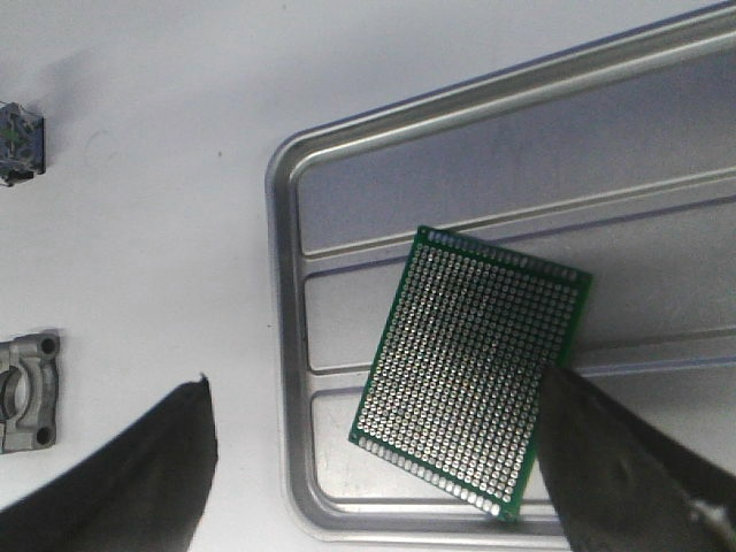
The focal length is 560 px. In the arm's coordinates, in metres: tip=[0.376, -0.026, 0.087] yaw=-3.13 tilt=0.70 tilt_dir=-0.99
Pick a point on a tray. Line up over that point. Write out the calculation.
Tray: pixel (587, 158)
Going straight down, the gripper lands at: (475, 404)
Gap right in the picture: about 0.041 m
Gap up in the picture: about 0.077 m
Picture right, in the arm's axes = (cos(yaw), sin(yaw)) = (cos(-3.13), sin(-3.13)) = (-1.000, -0.012)
Picture up, in the arm's axes = (-sin(yaw), cos(yaw)) = (0.012, -1.000)
Move = gap right * picture right + gap up * picture up = 0.041 * (-1.000, -0.012) + 0.077 * (0.012, -1.000) = (-0.040, -0.077) m
Target = tip + move = (0.376, -0.026) + (-0.040, -0.077) = (0.336, -0.103) m
Distance to move = sqrt((-0.040)^2 + (-0.077)^2) = 0.087 m
Lined up before the move (within 0.02 m)? 0.087 >= 0.02, so no
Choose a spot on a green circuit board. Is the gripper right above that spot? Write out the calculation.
Green circuit board: pixel (484, 315)
Going straight down, the gripper lands at: (475, 404)
Gap right in the picture: about 0.004 m
Gap up in the picture: about 0.028 m
Picture right, in the arm's axes = (cos(yaw), sin(yaw)) = (cos(-3.13), sin(-3.13)) = (-1.000, -0.012)
Picture up, in the arm's axes = (-sin(yaw), cos(yaw)) = (0.012, -1.000)
Move = gap right * picture right + gap up * picture up = 0.004 * (-1.000, -0.012) + 0.028 * (0.012, -1.000) = (-0.004, -0.028) m
Target = tip + move = (0.376, -0.026) + (-0.004, -0.028) = (0.372, -0.054) m
Distance to move = sqrt((-0.004)^2 + (-0.028)^2) = 0.028 m
Lined up (within 0.02 m)? 0.028 >= 0.02, so no
